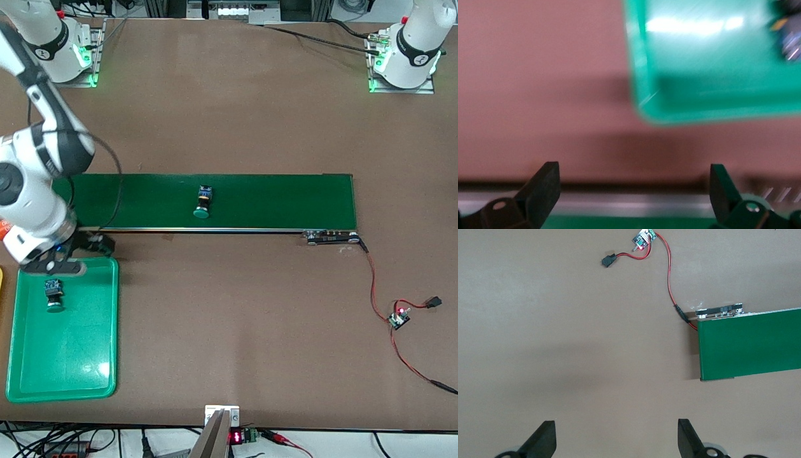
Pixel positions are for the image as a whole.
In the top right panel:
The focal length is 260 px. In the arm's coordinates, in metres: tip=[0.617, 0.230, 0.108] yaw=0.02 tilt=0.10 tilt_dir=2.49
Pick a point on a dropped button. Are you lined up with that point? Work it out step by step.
Dropped button: pixel (795, 26)
Spot straight below the gripper: (651, 126)
Gap right in the image ≈ 0.135 m
Gap up in the image ≈ 0.099 m
Image right, in the arm's axes = (cos(yaw), sin(yaw)) = (cos(0.02), sin(0.02)) = (1.000, 0.020)
Image up, in the arm's axes = (-sin(yaw), cos(yaw)) = (-0.020, 1.000)
Move = gap right × image right + gap up × image up = 0.135 × (1.000, 0.020) + 0.099 × (-0.020, 1.000) = (0.133, 0.102) m
New position = tip + move = (0.617, 0.230) + (0.133, 0.102) = (0.750, 0.332) m
Distance to move = √(0.133² + 0.102²) = 0.168 m
Lined up (within 0.02 m)? 0.168 ≥ 0.02, so no
